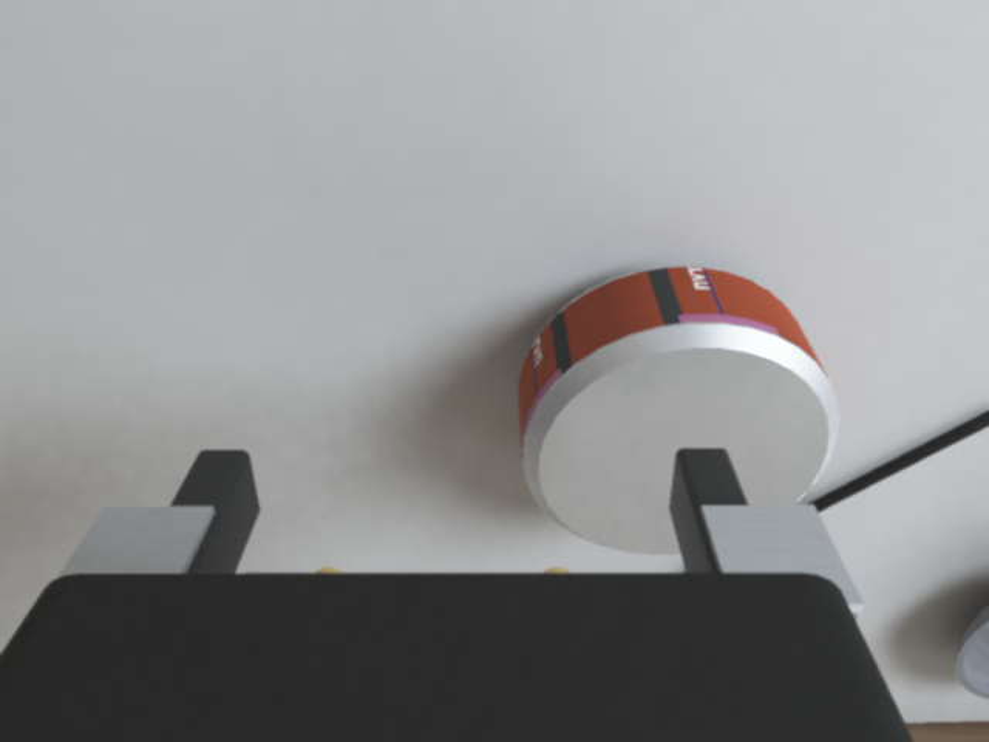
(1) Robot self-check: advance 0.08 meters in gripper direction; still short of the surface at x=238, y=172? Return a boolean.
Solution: false
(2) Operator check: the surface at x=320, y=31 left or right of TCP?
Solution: left
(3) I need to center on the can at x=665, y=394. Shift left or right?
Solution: right
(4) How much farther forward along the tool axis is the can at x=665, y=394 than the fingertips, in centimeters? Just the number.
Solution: 3.2
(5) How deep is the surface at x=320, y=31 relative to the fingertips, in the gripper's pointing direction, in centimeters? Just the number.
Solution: 5.2
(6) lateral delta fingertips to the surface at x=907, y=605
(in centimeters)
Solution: 16.7 to the right
